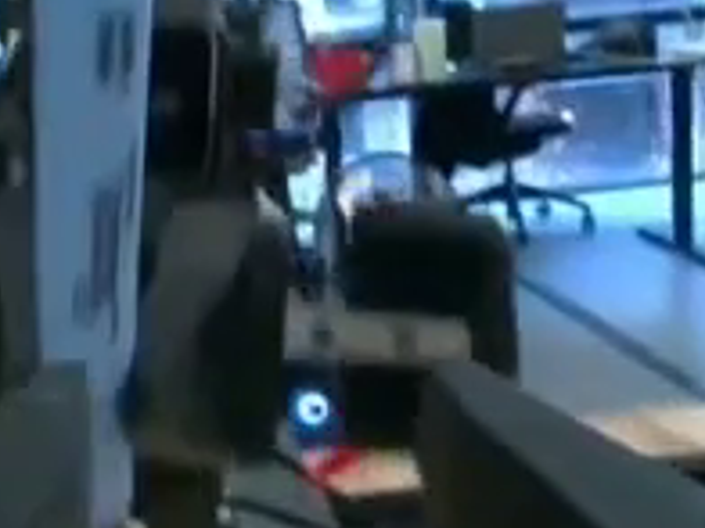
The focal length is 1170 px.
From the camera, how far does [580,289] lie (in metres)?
4.26

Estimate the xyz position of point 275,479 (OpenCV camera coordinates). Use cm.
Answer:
(-4.6, 12.1, 66.5)

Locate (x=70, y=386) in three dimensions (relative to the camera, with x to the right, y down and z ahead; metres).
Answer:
(-0.024, 0.010, 0.096)

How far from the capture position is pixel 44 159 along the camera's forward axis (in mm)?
178

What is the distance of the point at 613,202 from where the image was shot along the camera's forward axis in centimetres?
510.3

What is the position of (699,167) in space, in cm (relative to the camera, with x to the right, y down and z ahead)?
(143.8, -41.8, 522.9)

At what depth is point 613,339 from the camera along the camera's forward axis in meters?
3.65

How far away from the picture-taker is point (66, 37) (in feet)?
0.56

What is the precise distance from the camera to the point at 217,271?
9.98 inches

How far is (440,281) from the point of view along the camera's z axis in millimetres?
291

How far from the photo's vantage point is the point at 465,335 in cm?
29.8

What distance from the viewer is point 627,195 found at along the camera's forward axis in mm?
5107
